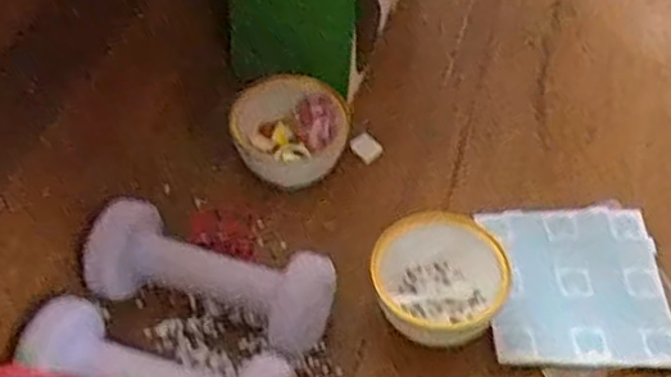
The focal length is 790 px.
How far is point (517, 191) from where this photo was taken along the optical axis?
0.69 metres

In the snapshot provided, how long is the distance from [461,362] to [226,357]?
0.17 metres

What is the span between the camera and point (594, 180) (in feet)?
2.28

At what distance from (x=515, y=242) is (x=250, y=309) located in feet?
0.72

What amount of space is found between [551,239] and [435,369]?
15.7 cm

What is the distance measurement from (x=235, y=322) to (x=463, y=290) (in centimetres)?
17.6

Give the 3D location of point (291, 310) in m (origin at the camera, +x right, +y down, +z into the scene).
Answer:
(-0.030, 0.084, 0.545)

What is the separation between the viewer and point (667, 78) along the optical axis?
2.622 ft

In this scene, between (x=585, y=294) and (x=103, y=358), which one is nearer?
(x=103, y=358)

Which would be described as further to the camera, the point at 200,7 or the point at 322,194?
the point at 322,194

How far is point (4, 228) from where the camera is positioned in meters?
0.52

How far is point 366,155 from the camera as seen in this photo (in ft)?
2.36

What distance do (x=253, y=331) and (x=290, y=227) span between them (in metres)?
0.10

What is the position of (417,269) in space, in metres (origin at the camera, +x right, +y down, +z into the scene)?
(0.065, 0.064, 0.622)

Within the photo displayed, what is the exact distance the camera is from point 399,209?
0.68 metres

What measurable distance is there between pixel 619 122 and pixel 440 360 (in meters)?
0.32

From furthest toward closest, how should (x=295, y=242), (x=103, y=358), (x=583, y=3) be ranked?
(x=583, y=3) → (x=295, y=242) → (x=103, y=358)

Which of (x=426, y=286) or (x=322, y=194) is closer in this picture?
(x=426, y=286)

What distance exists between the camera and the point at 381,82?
2.632 ft

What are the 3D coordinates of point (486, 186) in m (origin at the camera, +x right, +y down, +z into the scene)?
(0.135, -0.002, 0.697)

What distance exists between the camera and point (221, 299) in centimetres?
59.6

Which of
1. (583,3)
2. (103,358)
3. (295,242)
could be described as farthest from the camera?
(583,3)

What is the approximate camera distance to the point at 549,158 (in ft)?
2.34
